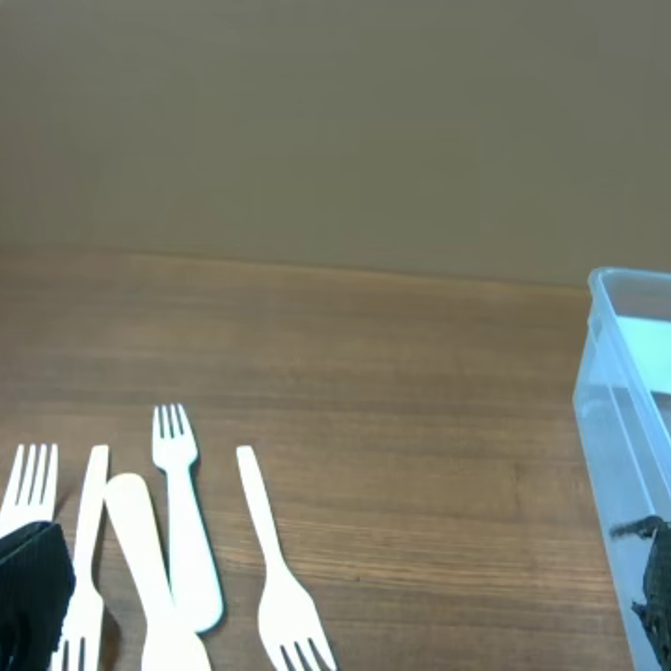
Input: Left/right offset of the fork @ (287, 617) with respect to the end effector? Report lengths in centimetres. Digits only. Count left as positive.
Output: 3.2
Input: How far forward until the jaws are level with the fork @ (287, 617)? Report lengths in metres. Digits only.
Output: 0.117
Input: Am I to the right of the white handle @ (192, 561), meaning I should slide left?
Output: yep
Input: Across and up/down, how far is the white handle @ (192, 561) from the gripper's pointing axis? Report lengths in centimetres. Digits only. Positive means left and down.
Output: (8.1, 15.4)
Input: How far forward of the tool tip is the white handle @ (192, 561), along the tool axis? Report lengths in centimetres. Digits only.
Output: 14.3
